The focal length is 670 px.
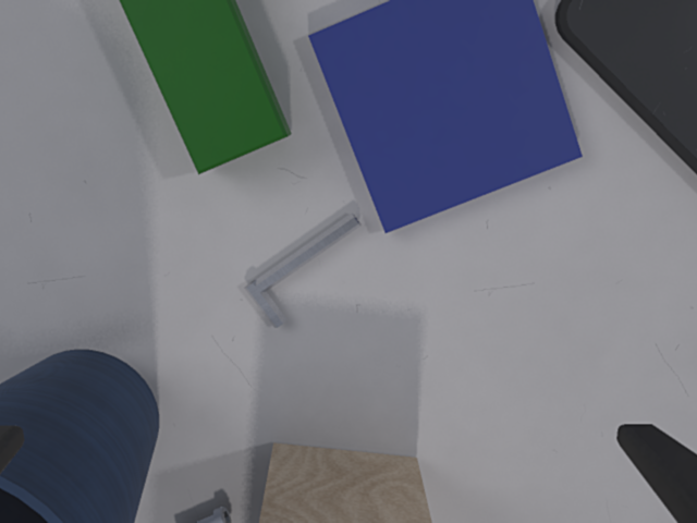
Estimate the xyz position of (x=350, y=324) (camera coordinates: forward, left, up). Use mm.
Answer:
(270, -1, -25)

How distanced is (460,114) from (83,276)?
15.9 cm

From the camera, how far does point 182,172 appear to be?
0.837 ft

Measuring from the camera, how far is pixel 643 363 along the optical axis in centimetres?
27.6

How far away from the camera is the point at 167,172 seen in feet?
0.836

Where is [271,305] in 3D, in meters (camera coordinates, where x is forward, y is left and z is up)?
(0.263, 0.030, -0.017)

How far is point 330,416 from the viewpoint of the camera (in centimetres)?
27.9

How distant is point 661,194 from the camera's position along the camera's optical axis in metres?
0.261

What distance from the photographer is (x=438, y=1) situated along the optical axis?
236 mm

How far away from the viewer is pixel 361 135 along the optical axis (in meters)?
0.246

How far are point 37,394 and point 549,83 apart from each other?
205mm

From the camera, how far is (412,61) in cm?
24.1

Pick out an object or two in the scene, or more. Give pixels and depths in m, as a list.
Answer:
- cup (62,452): 0.189 m
- phone (696,87): 0.244 m
- hex key (294,264): 0.259 m
- tile (445,101): 0.244 m
- block (208,76): 0.225 m

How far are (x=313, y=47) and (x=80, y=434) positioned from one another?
151 mm

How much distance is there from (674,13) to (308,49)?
0.419ft

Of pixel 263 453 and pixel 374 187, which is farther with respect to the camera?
pixel 263 453
